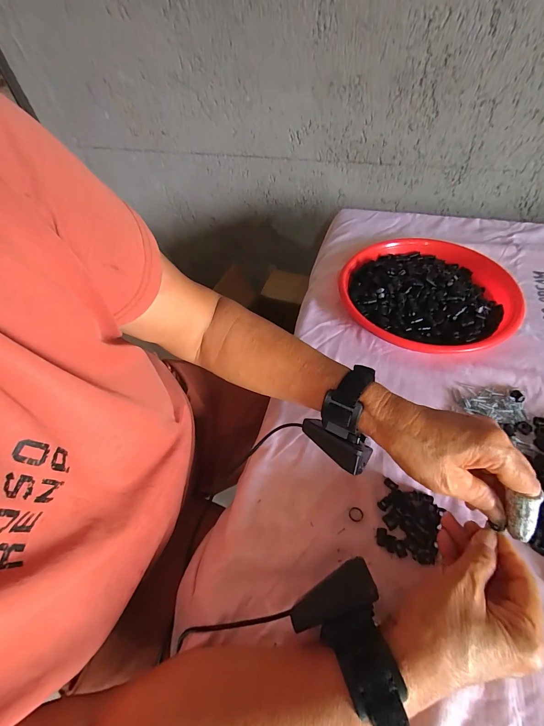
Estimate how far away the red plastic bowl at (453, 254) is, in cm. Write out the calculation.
Edges: (339, 295), (523, 295)
Physical size ≈ 28.6 cm
Size in pixels = 523 - 339 = 184 px
Focal length ≈ 320 px
Depth = focal length * physical size / size in pixels = 320 * 28.6 / 184 = 49.7 cm
